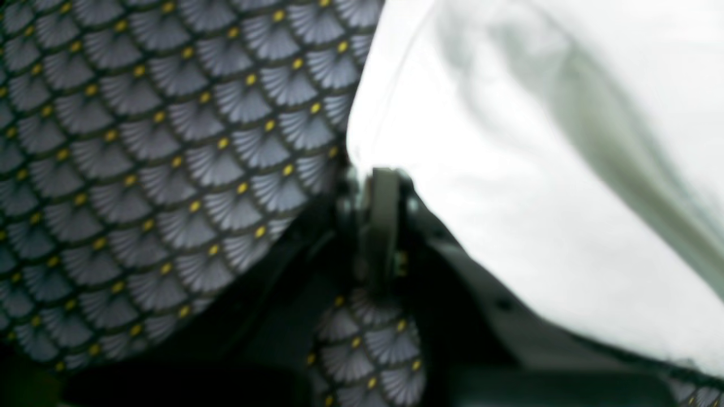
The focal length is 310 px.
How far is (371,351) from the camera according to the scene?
18.3cm

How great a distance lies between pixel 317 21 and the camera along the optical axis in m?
0.177

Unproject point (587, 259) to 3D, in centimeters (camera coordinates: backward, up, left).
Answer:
(-17.4, -3.0, -12.5)

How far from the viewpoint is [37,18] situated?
17.1 cm

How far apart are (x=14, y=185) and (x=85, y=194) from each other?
0.137 feet

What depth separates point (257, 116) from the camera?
0.580 ft

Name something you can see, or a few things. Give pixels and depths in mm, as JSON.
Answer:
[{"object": "T-shirt", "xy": [509, 170], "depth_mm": 171}]

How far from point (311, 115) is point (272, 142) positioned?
2.7cm

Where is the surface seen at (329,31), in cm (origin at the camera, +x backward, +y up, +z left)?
(-17.8, 10.1, 2.2)

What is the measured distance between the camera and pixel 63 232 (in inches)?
6.83

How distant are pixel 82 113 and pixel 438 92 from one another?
20.1 centimetres

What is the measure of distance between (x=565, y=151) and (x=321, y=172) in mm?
139

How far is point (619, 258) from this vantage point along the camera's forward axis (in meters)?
0.174

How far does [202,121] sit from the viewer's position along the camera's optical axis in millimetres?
175

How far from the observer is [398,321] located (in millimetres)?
183
